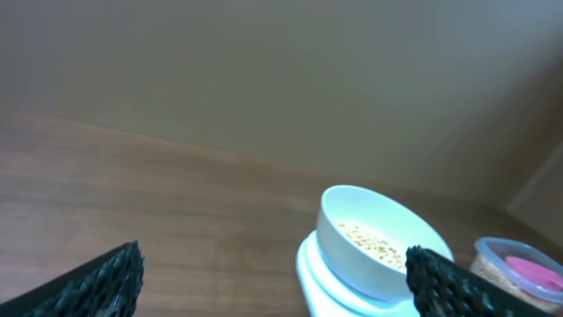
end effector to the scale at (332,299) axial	5.8 in
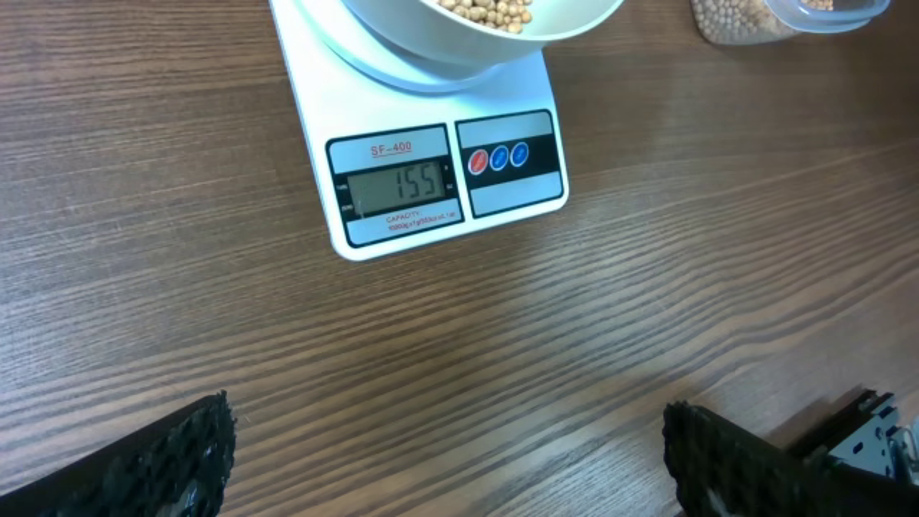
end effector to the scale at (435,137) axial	7.3 in
